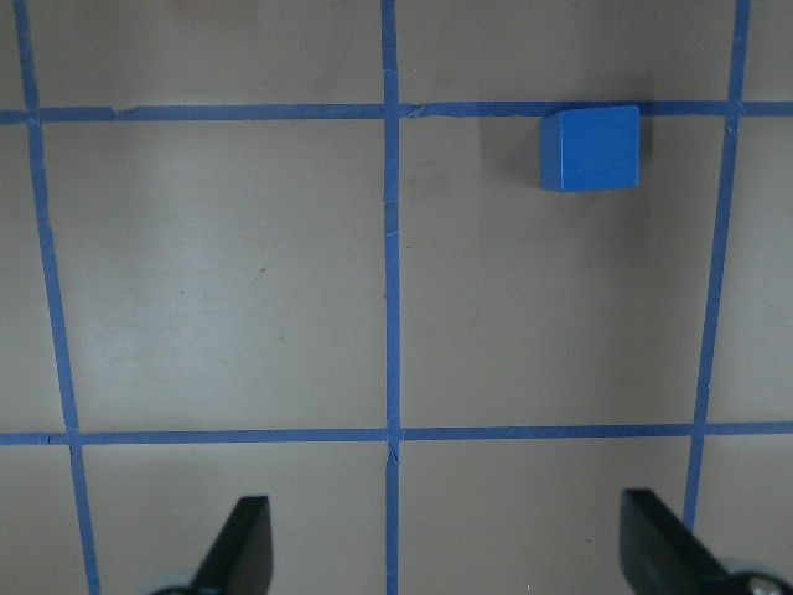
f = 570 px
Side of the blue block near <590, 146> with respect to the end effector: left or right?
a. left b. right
b
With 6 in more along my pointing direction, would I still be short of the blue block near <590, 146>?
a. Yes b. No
a
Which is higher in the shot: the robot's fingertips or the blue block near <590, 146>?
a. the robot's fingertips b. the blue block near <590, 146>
b
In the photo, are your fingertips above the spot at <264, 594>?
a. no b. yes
b
